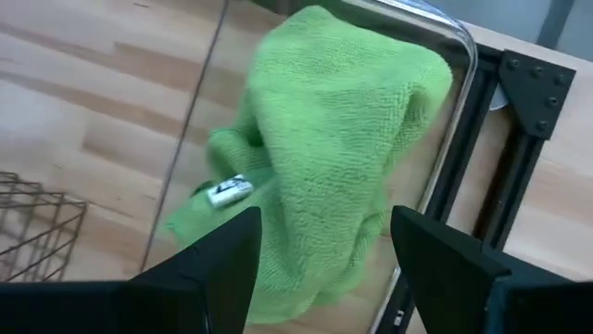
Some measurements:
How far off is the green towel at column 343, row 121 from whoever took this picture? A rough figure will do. 16 centimeters from the camera.
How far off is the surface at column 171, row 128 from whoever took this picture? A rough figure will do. 29 centimeters from the camera.
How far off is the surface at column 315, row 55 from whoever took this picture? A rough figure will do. 18 centimeters from the camera.
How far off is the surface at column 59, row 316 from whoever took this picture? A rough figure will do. 4 centimeters from the camera.
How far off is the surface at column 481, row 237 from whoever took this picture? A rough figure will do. 27 centimeters from the camera.
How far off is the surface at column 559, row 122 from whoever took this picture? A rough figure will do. 26 centimeters from the camera.
